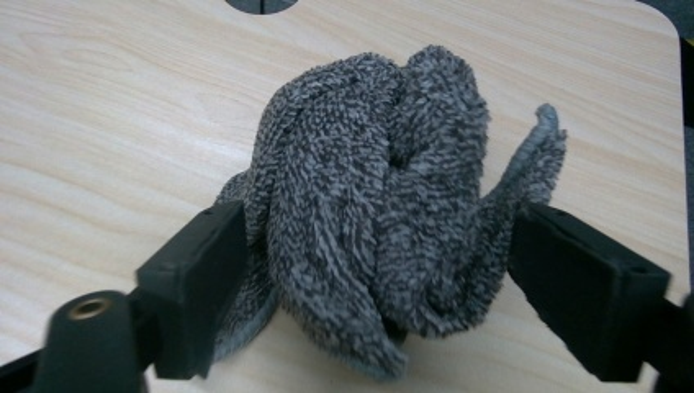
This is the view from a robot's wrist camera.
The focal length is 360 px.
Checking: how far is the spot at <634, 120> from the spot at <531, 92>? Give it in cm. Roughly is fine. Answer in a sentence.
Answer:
A string stretched from the spot at <634, 120> to the spot at <531, 92> would measure 6 centimeters.
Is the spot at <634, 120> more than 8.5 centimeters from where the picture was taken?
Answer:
yes
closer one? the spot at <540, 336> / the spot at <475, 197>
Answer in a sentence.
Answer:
For the spot at <540, 336> versus the spot at <475, 197>, closer to the camera is the spot at <475, 197>.
